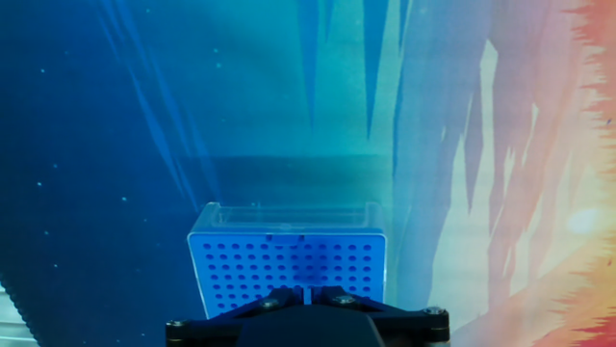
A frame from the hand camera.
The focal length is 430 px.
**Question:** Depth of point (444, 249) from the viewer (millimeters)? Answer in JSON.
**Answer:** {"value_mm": 302}

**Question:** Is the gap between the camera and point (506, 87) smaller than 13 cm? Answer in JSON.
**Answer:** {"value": false}

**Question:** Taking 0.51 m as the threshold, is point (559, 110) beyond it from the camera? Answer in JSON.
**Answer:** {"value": false}

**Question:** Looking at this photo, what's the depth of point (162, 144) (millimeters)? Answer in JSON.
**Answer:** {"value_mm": 276}

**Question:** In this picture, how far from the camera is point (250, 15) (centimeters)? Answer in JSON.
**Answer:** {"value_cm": 23.0}

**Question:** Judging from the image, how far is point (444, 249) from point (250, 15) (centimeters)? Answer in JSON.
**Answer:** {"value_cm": 19.6}

